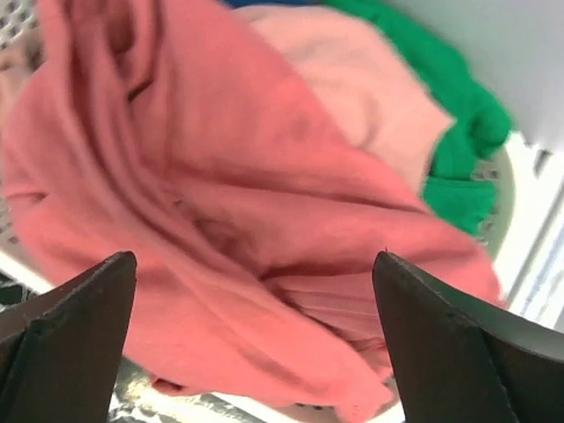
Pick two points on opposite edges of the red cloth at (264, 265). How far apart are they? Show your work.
True size: about 22.1 cm
Edge pixels: (45, 54), (383, 380)
Size in pixels = sqrt((383 - 45)^2 + (380 - 54)^2) = 470 px
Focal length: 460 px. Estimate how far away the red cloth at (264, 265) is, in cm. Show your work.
Depth = focal length * true size / size in pixels = 460 * 22.1 / 470 = 21.6 cm
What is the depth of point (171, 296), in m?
0.204
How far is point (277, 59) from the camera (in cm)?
20.4
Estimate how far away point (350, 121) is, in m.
0.229
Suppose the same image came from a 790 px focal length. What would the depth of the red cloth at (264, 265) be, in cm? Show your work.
Depth = focal length * true size / size in pixels = 790 * 22.1 / 470 = 37.1 cm
